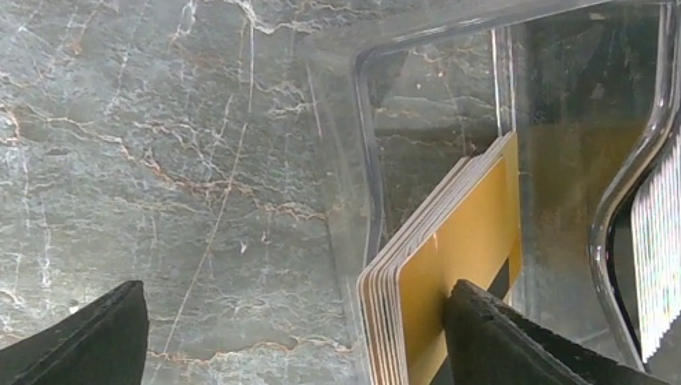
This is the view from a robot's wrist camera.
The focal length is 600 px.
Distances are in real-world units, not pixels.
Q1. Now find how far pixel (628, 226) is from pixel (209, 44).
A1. around 129 mm

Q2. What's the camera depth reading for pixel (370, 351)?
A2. around 147 mm

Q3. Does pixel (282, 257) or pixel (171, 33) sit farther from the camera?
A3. pixel (282, 257)

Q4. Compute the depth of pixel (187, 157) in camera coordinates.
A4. around 179 mm

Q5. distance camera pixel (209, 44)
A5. around 172 mm

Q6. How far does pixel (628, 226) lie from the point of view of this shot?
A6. around 171 mm

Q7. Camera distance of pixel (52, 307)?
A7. around 178 mm

